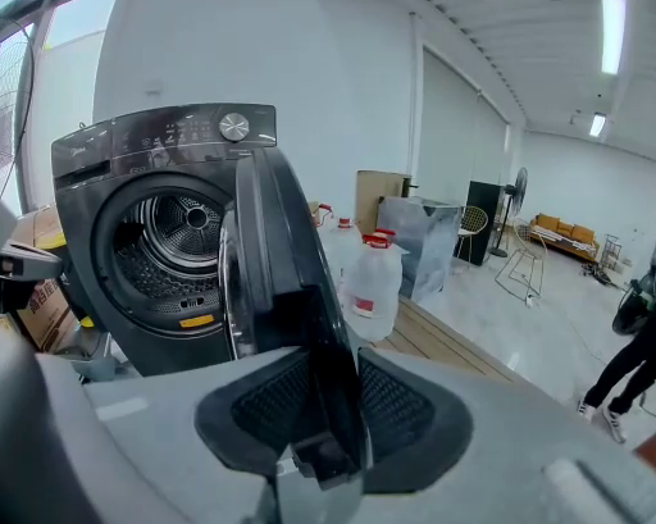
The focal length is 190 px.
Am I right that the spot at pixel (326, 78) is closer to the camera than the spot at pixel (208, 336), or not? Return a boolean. False
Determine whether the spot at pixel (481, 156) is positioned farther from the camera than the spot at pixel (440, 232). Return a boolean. True
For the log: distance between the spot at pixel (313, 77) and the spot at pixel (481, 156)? ~3.23 m
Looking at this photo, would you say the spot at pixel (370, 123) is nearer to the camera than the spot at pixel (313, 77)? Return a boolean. False
